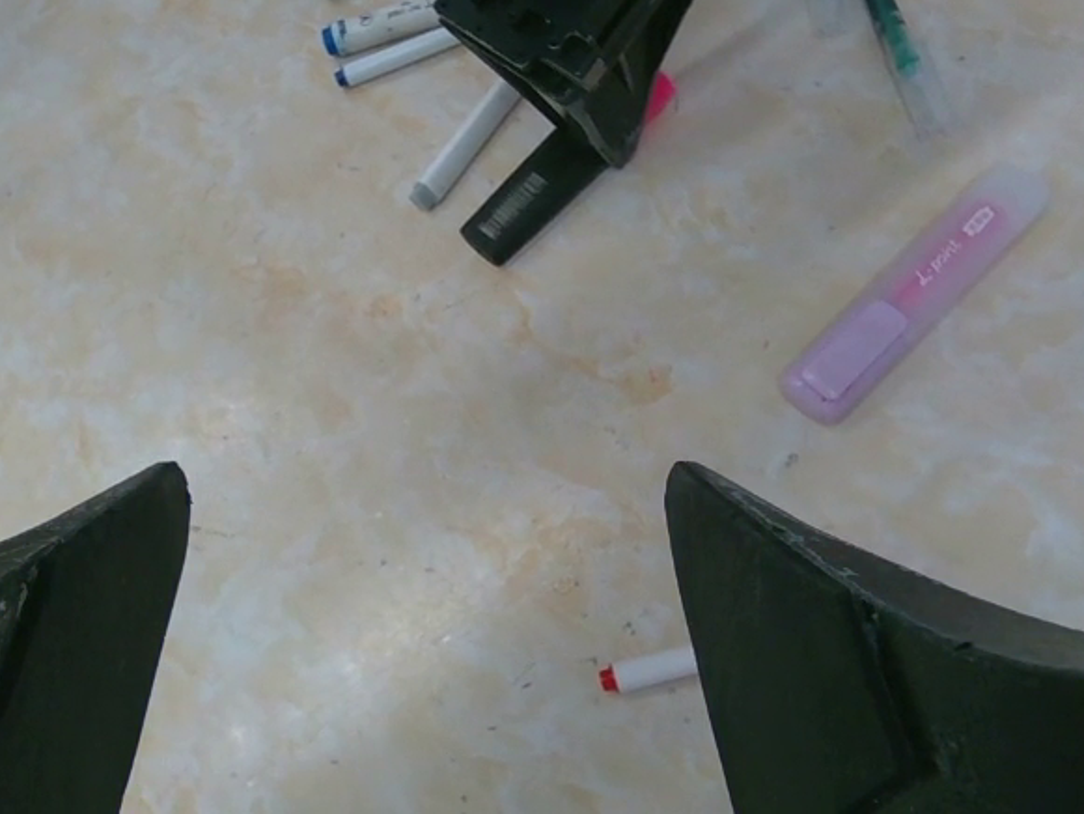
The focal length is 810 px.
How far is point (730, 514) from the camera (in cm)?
11.8
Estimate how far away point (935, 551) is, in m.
0.269
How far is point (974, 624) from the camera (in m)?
0.079
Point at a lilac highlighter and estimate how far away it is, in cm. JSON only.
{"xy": [961, 245], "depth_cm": 28.4}
